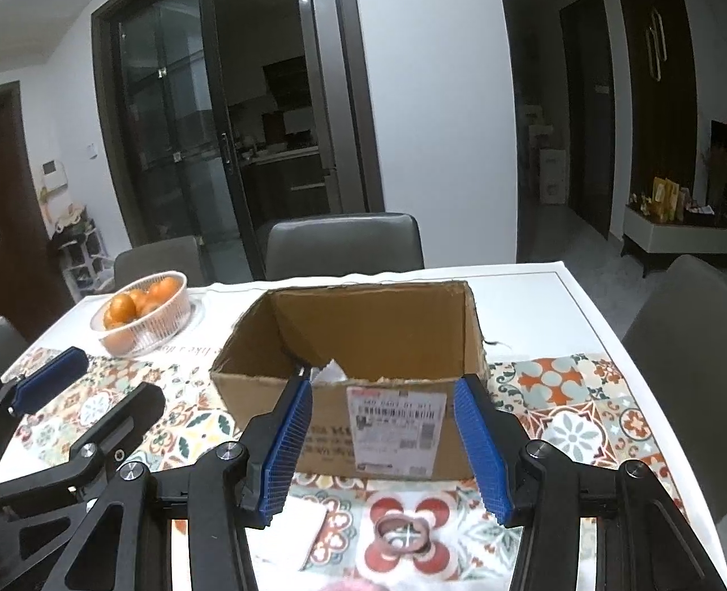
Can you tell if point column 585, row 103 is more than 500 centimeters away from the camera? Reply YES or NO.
NO
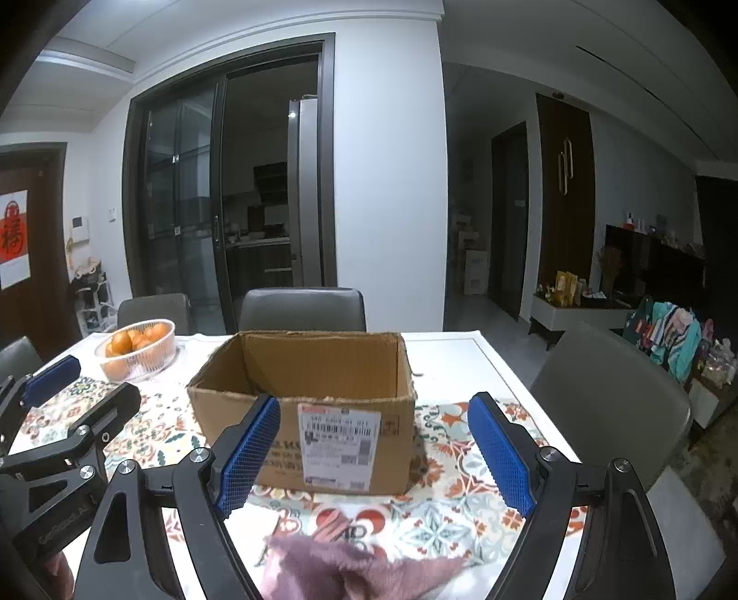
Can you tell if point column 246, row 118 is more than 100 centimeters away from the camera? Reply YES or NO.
YES
